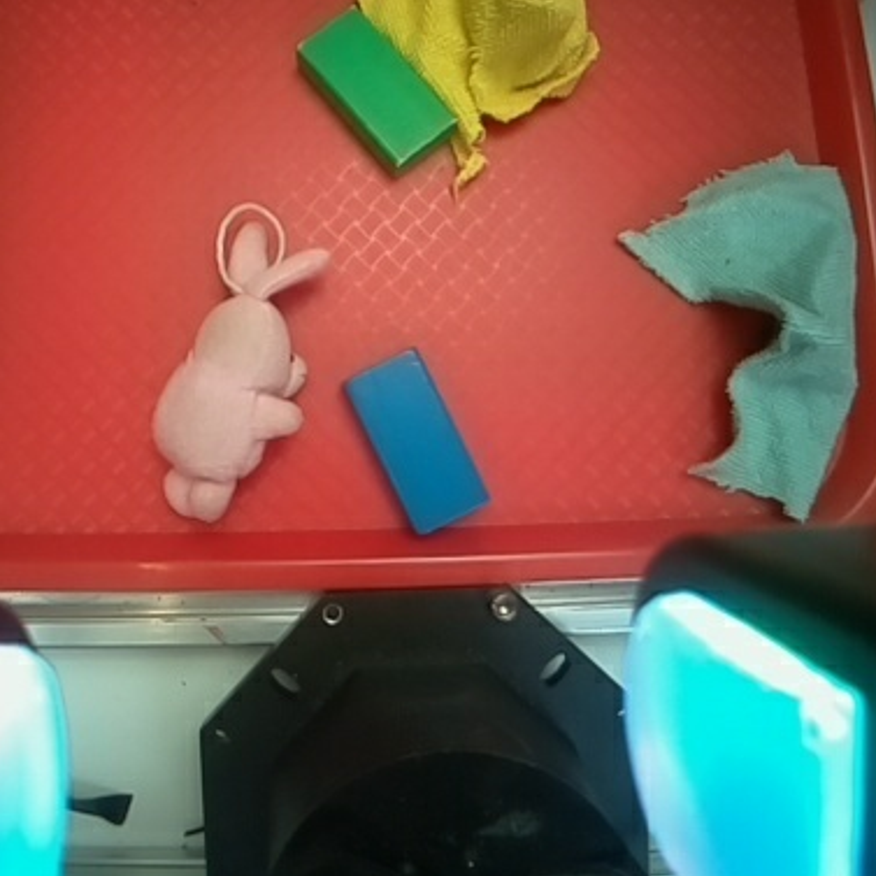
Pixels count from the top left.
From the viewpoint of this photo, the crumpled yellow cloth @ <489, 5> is 10.1 inches away.
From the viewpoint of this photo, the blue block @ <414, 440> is 10.5 inches away.
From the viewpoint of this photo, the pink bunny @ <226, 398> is 9.9 inches away.
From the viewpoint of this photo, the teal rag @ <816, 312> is 10.4 inches away.
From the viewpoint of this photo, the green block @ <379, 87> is 10.9 inches away.
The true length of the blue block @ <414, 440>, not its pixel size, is 2.4 inches.
